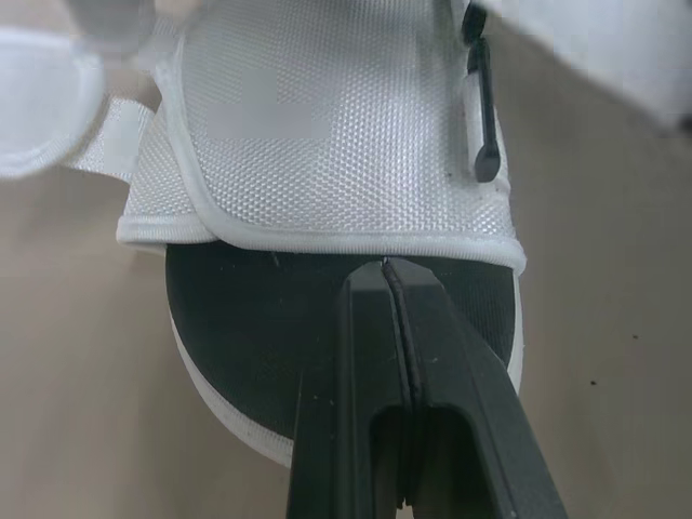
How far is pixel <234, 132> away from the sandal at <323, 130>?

2.4 centimeters

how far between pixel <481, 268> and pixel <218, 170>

7.0 centimeters

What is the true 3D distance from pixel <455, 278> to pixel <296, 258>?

3.9 centimeters

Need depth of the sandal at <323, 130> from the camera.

10.9 centimeters

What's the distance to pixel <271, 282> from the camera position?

10.3 centimeters

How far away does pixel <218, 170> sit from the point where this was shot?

10.7 centimeters

